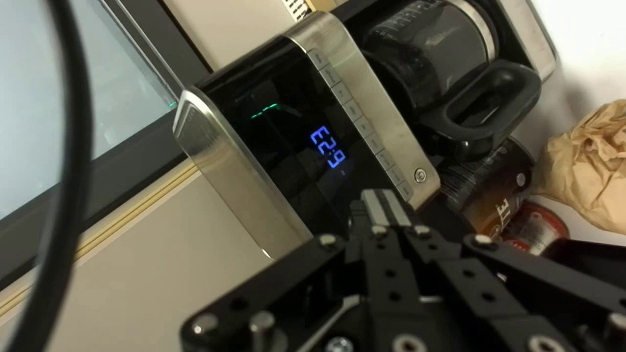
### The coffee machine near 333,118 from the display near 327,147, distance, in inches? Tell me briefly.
Looks like 1.0in.

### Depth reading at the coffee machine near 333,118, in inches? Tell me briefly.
About 11.2in.

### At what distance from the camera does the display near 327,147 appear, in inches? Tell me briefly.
I'd estimate 11.1in.

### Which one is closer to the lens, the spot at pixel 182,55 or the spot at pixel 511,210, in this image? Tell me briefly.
The nearer one is the spot at pixel 511,210.

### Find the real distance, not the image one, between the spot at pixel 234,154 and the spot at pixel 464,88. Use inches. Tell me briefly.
Straight line: 10.0in.

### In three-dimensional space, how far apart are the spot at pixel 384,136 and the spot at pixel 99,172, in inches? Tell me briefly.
They're about 18.2in apart.

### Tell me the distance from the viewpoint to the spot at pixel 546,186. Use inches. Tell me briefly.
About 18.6in from the camera.

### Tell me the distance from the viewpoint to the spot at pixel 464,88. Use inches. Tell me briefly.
It's roughly 14.7in from the lens.

